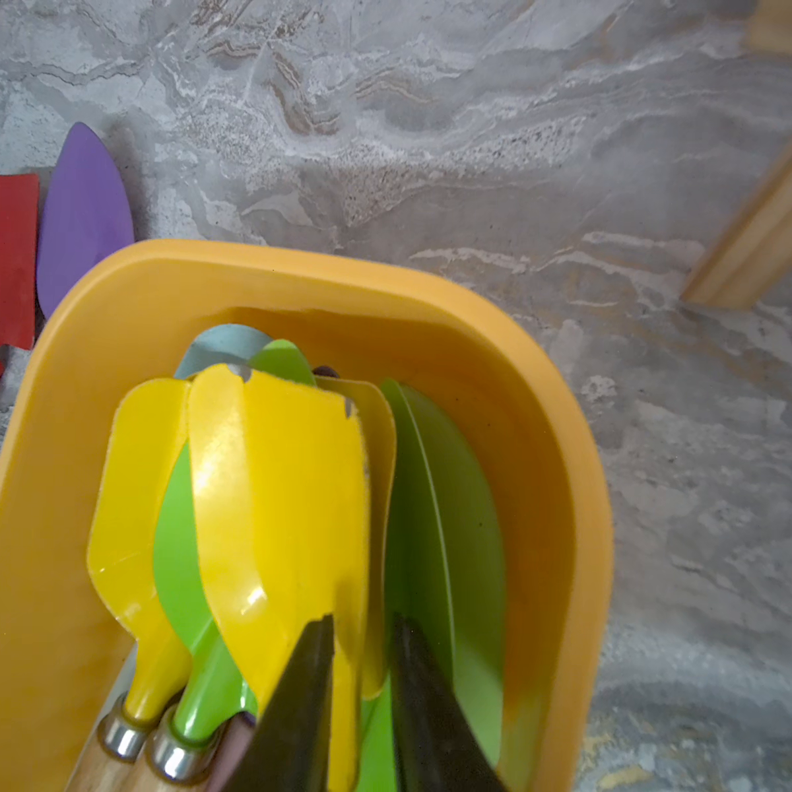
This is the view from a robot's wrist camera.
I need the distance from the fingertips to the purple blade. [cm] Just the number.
23.3
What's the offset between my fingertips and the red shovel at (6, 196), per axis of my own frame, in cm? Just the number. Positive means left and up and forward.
+20.6, +6.8, +20.6
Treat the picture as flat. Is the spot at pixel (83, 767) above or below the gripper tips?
below
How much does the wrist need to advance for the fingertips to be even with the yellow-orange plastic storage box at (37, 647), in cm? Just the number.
3.6
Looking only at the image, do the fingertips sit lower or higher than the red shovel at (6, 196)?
lower
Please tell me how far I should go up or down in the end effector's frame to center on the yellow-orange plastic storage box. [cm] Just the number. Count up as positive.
-5.5
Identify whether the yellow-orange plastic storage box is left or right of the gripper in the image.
left
